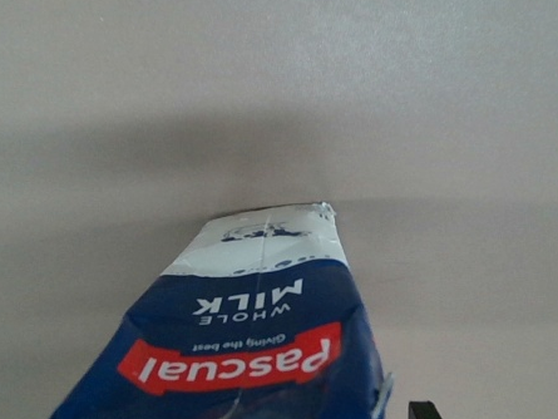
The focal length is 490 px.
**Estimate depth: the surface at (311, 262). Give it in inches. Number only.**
7.1

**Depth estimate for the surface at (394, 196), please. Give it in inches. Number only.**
11.0

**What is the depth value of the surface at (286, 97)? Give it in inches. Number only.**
10.5

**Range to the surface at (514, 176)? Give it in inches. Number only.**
10.8

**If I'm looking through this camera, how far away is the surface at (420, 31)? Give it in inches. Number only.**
10.1

